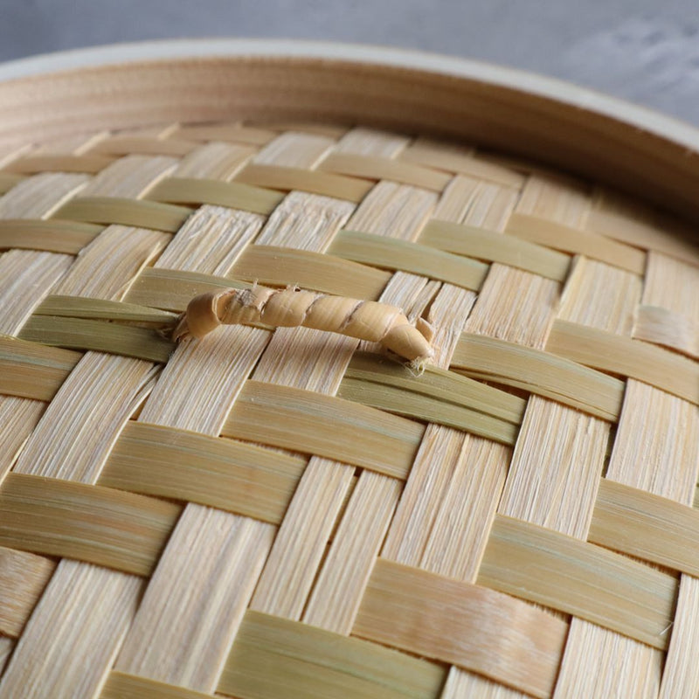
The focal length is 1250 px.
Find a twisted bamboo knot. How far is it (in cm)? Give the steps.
Position in the image: (311, 316)
Endpoints: (189, 304), (432, 332)
Apparent span = sqrt((432 - 189)**2 + (332 - 304)**2) = 245 px
True span ~ 4.2 cm
Distance = focal length * true span / apparent span = 1250 * 4.2 / 245 = 21.4 cm
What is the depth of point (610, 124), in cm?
28.1
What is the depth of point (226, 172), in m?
0.27
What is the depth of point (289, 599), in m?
0.20
